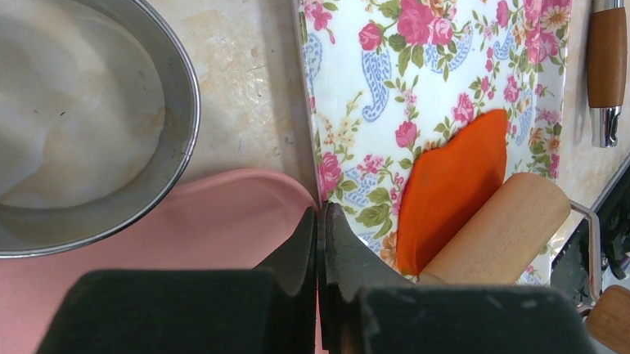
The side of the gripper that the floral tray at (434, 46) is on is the right.
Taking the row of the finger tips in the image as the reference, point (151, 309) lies below it.
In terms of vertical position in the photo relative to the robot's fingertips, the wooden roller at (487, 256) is further down.
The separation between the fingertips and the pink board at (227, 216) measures 0.039 m.
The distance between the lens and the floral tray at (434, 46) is 0.188 m.
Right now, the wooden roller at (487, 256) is 0.100 m from the gripper tips.
